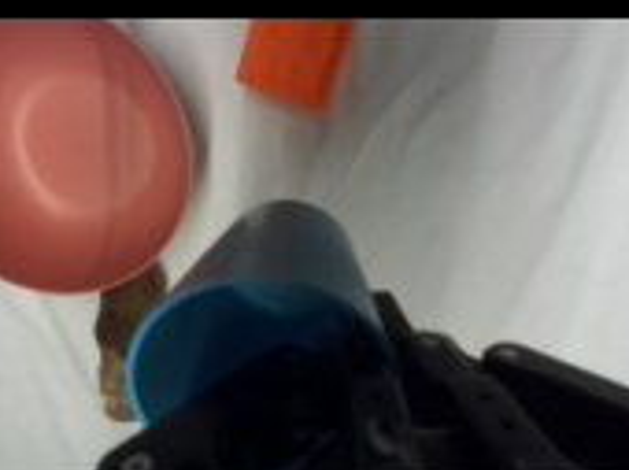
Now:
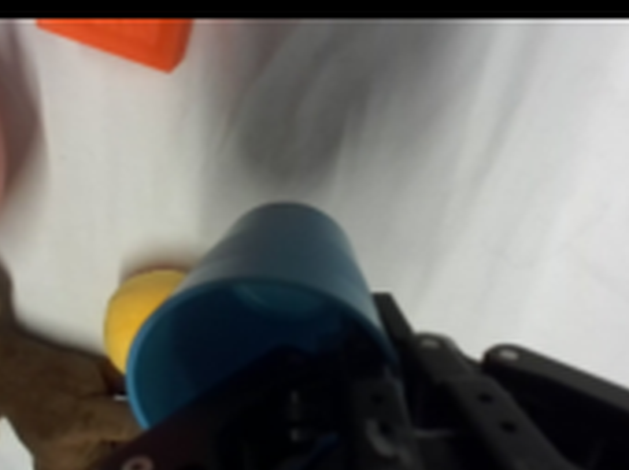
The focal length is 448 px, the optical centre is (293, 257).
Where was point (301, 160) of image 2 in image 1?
[408, 185]
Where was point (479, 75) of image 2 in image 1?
[557, 116]
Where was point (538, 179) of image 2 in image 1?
[614, 203]
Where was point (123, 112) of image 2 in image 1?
[272, 147]
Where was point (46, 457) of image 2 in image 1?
hidden
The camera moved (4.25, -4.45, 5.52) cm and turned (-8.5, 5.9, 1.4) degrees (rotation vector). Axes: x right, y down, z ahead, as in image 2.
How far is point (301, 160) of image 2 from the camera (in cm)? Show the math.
Match in image 1: (408, 185)
Lens distortion: small
Without the rotation = (408, 185) rotated by (8.5, -5.9, -1.4) degrees = (360, 115)
Shift in x = 360 - 301 = 59 px
Pixels from centre = 360 - 293 = 67 px
Depth = (focal length × move right - pixels from centre × move ahead) / shift = (448 × 4.25 - 67 × 5.52) / 59 = (1904 - 369.84) / 59 = 1534.16 / 59 = 26.0 cm
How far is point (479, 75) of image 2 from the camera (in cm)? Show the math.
Match in image 1: (557, 116)
Lens distortion: small
Without the rotation = (557, 116) rotated by (8.5, -5.9, -1.4) degrees = (507, 43)
Shift in y = 43 - 75 = -32 px
Pixels from centre = 43 - 257 = -214 px
Depth = (focal length × move down - pixels from centre × move ahead) / shift = (448 × (-4.45) - (-214) × 5.52) / (-32) = (-1993.6 - (-1181.28)) / (-32) = -812.32 / (-32) = 25.4 cm
